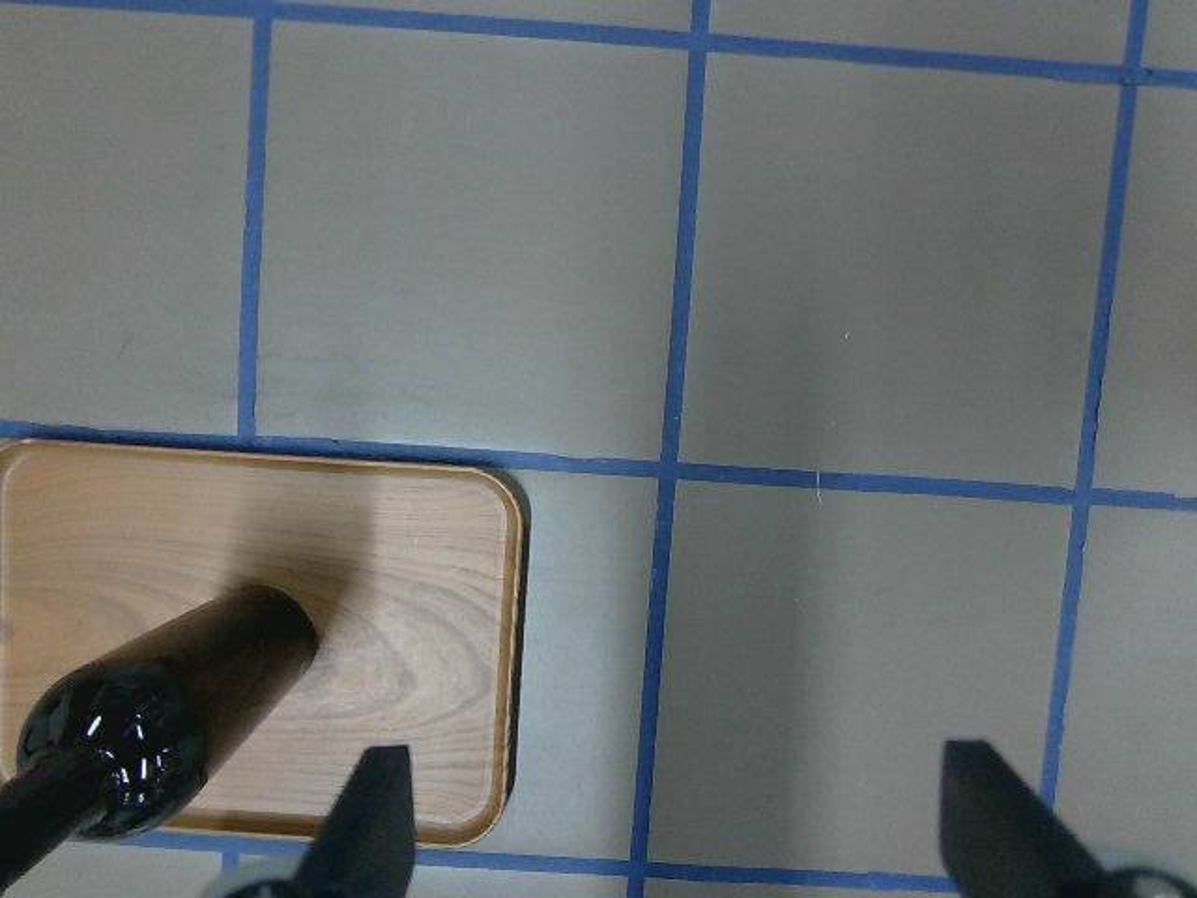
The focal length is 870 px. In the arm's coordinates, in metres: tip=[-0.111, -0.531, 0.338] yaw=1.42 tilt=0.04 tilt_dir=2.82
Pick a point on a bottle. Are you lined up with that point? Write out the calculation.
Bottle: at (152, 719)
Where the gripper would land: (621, 512)
Gap right in the image ≈ -0.190 m
Gap up in the image ≈ -0.058 m
Image right, in the arm's axes = (cos(yaw), sin(yaw)) = (cos(1.42), sin(1.42)) = (0.150, 0.989)
Image up, in the arm's axes = (-sin(yaw), cos(yaw)) = (-0.989, 0.150)
Move = gap right · image right + gap up · image up = -0.190 · (0.150, 0.989) + (-0.058) · (-0.989, 0.150) = (0.029, -0.197) m
New position = tip + move = (-0.111, -0.531) + (0.029, -0.197) = (-0.082, -0.728) m
Distance to move = √(0.029² + (-0.197)²) = 0.199 m
Lined up (within 0.02 m)? 0.199 ≥ 0.02, so no
